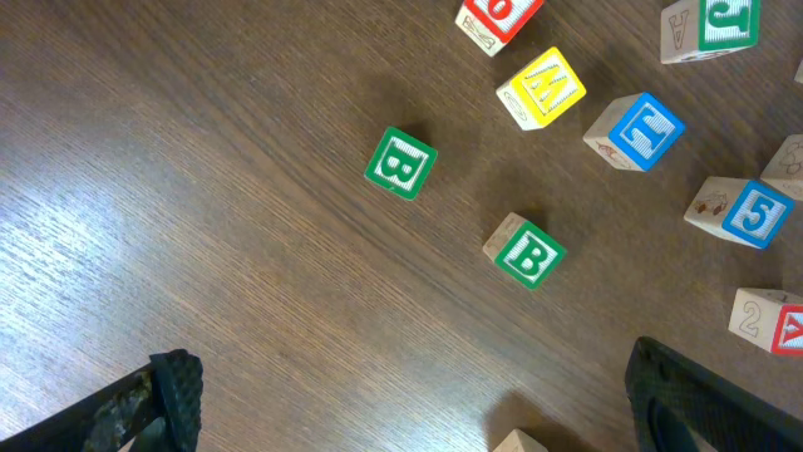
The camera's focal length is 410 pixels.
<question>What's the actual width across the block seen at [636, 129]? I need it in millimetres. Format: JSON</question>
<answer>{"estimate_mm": 39}</answer>
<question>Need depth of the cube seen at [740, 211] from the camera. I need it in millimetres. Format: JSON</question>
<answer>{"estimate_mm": 222}</answer>
